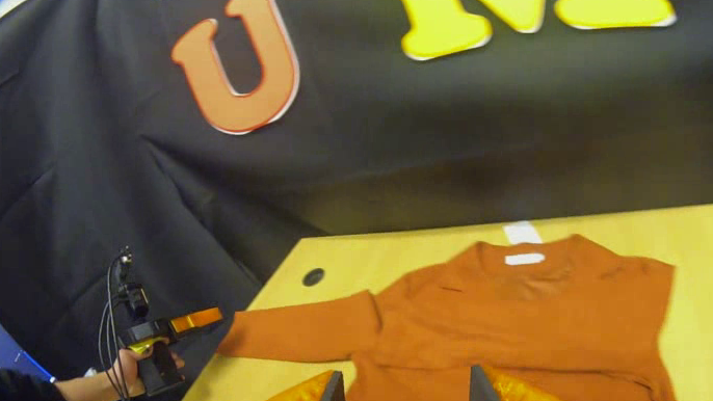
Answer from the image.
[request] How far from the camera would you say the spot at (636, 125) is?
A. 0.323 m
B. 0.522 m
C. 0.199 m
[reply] A.
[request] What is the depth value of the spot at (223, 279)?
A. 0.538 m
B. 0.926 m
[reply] B.
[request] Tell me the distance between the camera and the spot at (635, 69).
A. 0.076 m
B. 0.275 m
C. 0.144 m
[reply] B.
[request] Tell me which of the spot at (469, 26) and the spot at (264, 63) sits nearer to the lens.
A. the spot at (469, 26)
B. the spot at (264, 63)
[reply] A.
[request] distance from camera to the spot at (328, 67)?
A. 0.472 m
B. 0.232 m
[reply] A.
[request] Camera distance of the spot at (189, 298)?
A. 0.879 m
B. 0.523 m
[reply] A.
